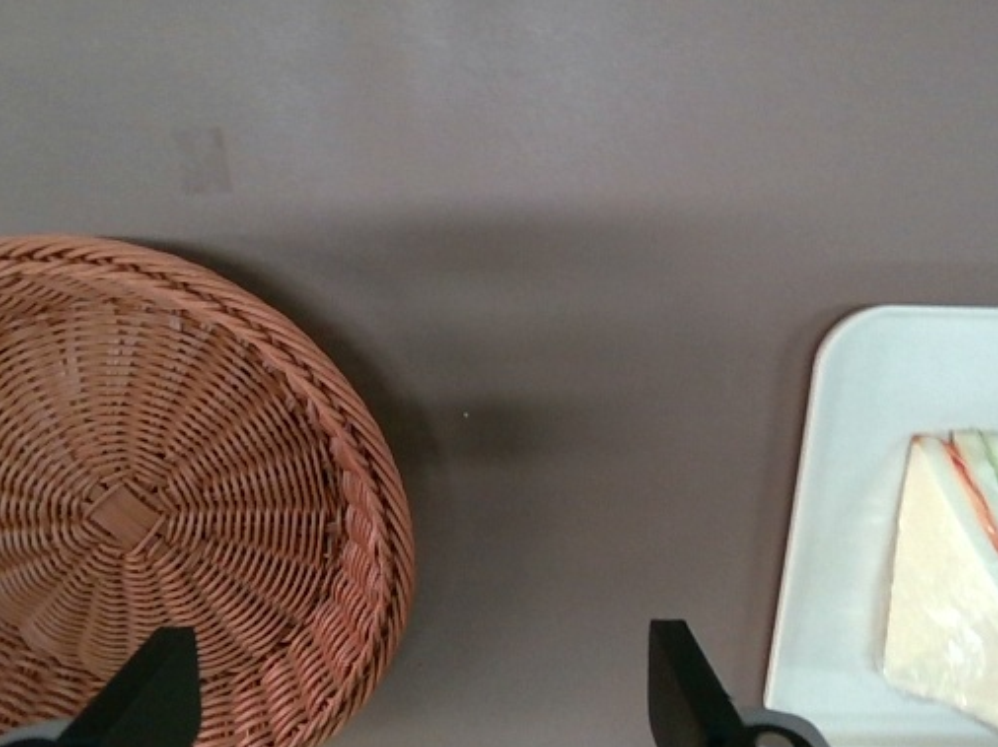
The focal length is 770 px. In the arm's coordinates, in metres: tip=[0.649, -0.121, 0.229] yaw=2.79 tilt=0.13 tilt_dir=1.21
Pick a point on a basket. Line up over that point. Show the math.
Basket: at (99, 450)
Where the gripper would land: (448, 325)
Offset right in the picture: about -0.178 m
Offset up in the picture: about -0.060 m
Picture right, in the arm's axes = (cos(yaw), sin(yaw)) = (cos(2.79), sin(2.79)) = (-0.939, 0.344)
Picture up, in the arm's axes = (-sin(yaw), cos(yaw)) = (-0.344, -0.939)
Move = offset right * picture right + offset up * picture up = -0.178 * (-0.939, 0.344) + (-0.060) * (-0.344, -0.939) = (0.188, -0.005) m
Goal = tip + move = (0.649, -0.121) + (0.188, -0.005) = (0.837, -0.126) m
Distance to move = sqrt(0.188^2 + (-0.005)^2) = 0.188 m
Lined up to begin with (within 0.02 m)? 0.188 >= 0.02, so no
